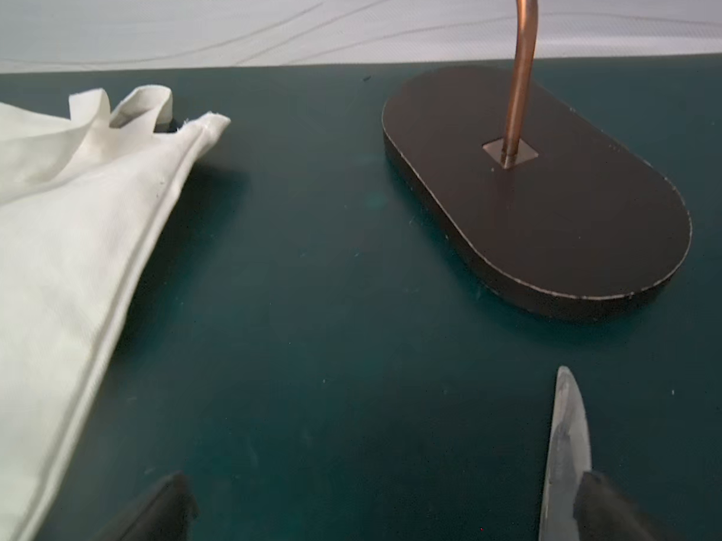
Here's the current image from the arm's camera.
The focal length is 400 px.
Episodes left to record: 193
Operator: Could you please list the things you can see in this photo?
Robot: White cloth item, dark oval base with copper-coloured rod, metal blade, dark green surface, blurry gripper tips
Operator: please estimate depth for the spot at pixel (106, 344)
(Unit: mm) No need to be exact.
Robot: 194 mm.
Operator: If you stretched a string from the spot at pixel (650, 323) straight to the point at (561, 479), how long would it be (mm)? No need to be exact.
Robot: 92 mm.
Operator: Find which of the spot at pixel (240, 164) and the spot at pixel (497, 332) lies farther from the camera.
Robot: The spot at pixel (240, 164).
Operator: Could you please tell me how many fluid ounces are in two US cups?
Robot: 16 US fluid ounces
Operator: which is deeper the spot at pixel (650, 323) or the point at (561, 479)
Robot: The spot at pixel (650, 323).
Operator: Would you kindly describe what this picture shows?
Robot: A dark green surface holds a white fabric item on the left, a dark rounded base with a copper-coloured rod at the upper right, and a pointed metal blade at the lower right near a blurry dark gripper tip.
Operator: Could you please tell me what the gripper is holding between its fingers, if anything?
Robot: Nothing appears to be held between them
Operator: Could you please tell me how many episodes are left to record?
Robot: 193 episodes
